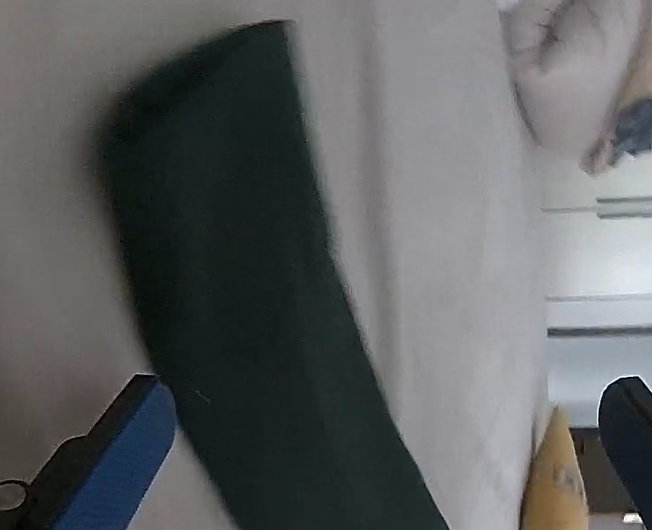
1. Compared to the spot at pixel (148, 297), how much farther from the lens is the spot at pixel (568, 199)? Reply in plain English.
Something like 182.9 centimeters.
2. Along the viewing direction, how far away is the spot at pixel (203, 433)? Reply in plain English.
It's 19.0 centimeters away.
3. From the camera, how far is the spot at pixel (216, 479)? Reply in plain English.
The camera is 19.9 centimeters from the spot at pixel (216, 479).
